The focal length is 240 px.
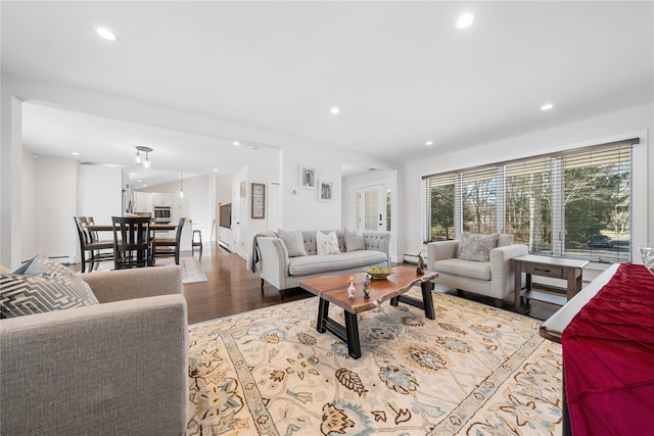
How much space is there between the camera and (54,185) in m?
5.30

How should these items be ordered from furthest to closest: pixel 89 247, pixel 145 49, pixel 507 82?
pixel 89 247, pixel 507 82, pixel 145 49

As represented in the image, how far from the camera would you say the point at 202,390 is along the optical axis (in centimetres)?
143

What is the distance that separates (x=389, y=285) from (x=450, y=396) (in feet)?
3.04

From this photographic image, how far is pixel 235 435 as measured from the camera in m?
1.14

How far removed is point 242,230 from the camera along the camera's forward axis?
6.26 m

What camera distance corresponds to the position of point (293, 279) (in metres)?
3.03

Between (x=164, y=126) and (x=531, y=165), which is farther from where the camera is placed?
(x=531, y=165)

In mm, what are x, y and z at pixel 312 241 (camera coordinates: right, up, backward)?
(-243, -385, -3996)

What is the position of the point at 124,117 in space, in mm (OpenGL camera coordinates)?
(-2443, 1206, -2938)

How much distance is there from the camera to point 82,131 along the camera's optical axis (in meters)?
3.87

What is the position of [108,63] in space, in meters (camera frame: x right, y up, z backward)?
(-2.03, 1.44, -2.27)

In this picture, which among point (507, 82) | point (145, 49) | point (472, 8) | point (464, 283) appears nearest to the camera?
point (472, 8)

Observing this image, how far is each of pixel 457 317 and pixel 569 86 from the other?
269 centimetres

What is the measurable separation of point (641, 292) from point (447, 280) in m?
2.37

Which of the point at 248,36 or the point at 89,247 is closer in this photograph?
the point at 248,36

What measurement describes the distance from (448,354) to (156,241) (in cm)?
481

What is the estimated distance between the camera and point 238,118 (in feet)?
11.5

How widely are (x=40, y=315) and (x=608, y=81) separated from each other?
449cm

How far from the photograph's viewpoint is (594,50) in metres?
2.02

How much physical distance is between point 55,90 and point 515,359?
4.97 meters

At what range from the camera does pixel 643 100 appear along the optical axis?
9.36 ft

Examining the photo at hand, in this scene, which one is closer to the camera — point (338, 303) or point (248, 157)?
point (338, 303)
